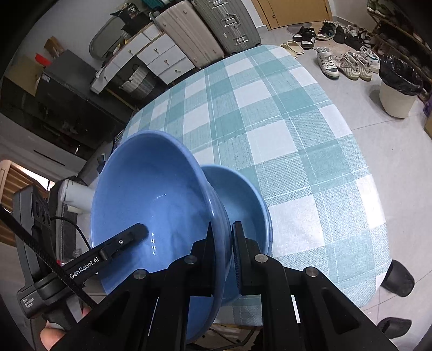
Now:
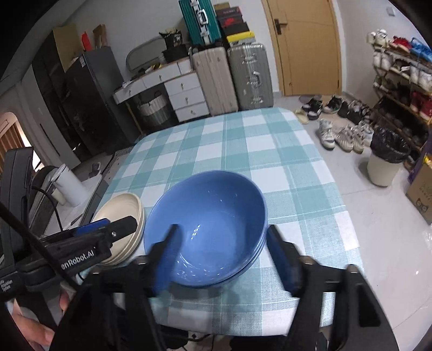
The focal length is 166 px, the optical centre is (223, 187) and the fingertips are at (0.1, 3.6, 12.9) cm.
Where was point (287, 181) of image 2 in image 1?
[292, 139]
